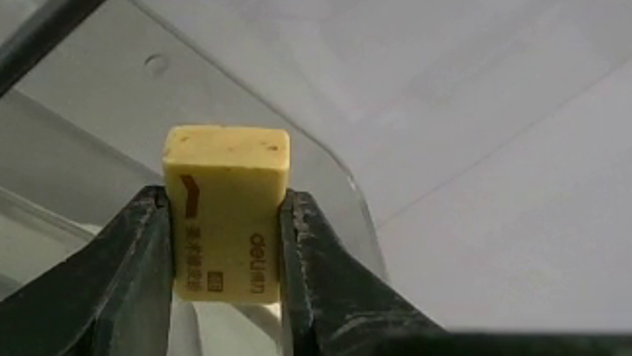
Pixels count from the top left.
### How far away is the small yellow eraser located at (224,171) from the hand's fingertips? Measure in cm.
Roughly 1.8 centimeters.

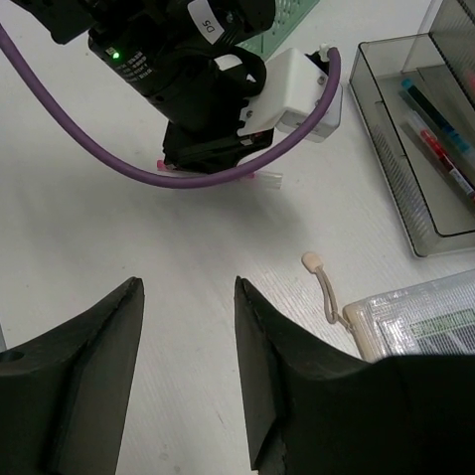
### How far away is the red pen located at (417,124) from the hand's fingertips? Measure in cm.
Roughly 40.4 centimeters.

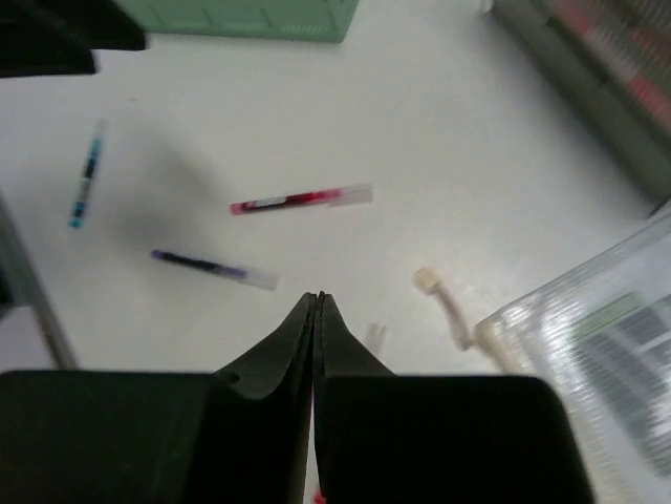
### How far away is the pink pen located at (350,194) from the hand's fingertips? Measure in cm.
Roughly 24.1 centimeters.

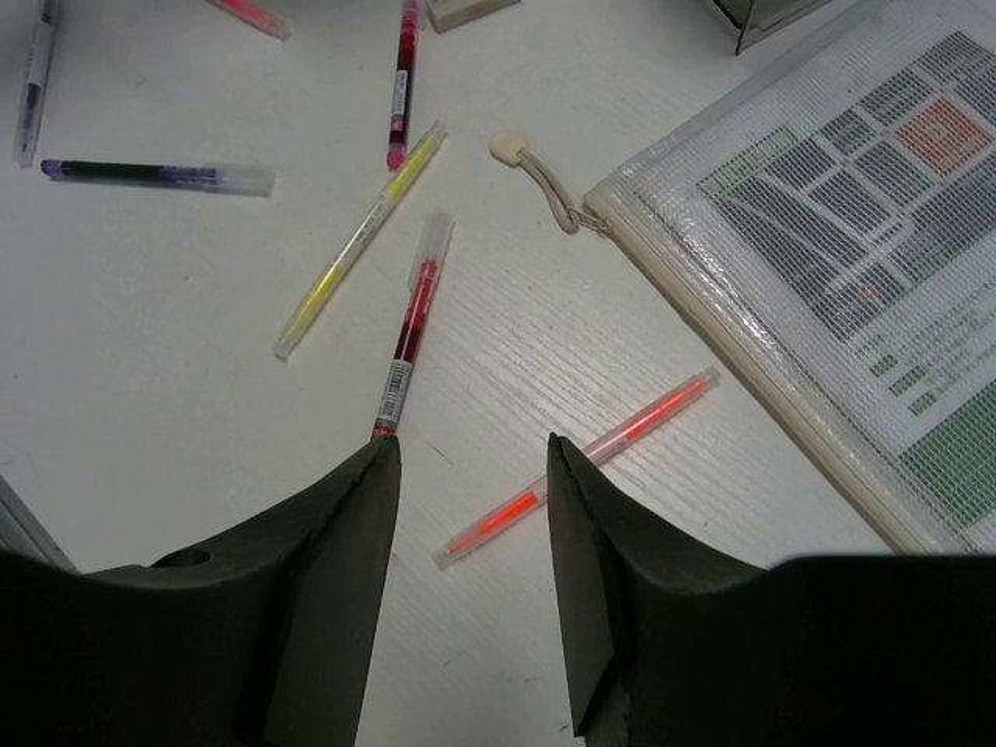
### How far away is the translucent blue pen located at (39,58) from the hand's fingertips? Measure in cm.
Roughly 42.8 centimeters.

